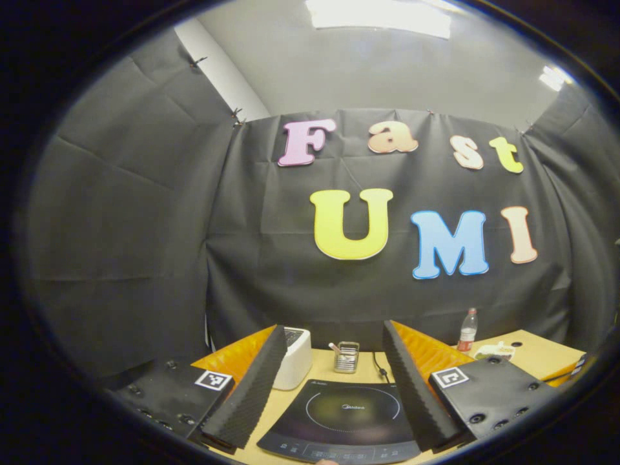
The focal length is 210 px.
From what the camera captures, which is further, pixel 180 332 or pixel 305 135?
pixel 305 135

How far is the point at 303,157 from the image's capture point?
1.00 metres

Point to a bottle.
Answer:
(467, 330)

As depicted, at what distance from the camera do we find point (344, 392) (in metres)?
0.38

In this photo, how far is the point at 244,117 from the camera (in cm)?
134.4

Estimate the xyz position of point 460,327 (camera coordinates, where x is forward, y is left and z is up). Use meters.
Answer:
(0.612, -0.629, -0.459)

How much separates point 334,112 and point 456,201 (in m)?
0.93

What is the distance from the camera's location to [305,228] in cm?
87.8

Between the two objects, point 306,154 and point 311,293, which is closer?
point 311,293

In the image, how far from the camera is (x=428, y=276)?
0.72m

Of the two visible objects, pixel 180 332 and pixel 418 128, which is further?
pixel 418 128

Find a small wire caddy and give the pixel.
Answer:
[346,357]

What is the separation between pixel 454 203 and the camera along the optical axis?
762 millimetres

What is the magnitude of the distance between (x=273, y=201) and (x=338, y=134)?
552mm

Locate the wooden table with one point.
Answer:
(536, 352)

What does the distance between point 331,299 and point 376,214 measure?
0.44 meters

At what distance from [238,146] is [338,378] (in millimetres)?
1381

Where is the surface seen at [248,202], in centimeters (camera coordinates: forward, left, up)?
(97.6, 30.2, 16.7)

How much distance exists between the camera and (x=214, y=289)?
87.6 centimetres

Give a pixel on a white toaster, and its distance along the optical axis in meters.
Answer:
[297, 355], 0.492 meters

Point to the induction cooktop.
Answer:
[345, 416]

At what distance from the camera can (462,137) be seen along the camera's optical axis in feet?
2.70
